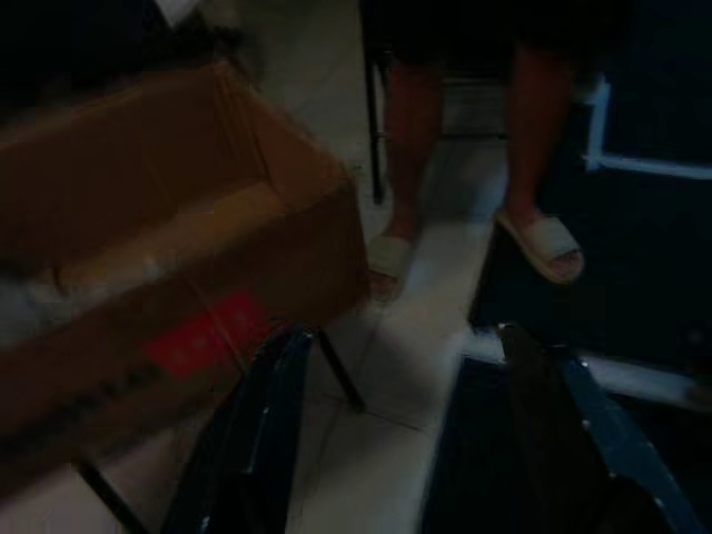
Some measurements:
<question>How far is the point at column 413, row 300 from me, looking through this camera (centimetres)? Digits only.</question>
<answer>100</answer>
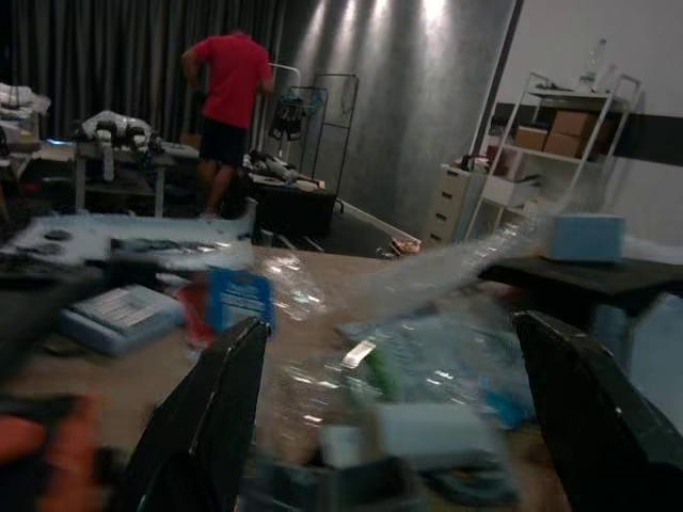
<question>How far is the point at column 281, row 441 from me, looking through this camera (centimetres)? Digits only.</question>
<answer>28</answer>
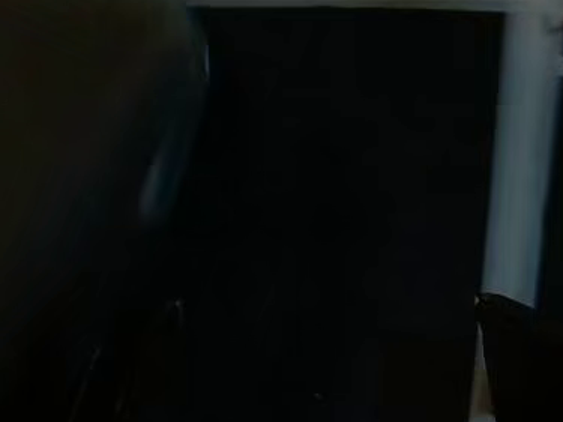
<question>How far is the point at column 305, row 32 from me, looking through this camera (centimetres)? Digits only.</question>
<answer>56</answer>
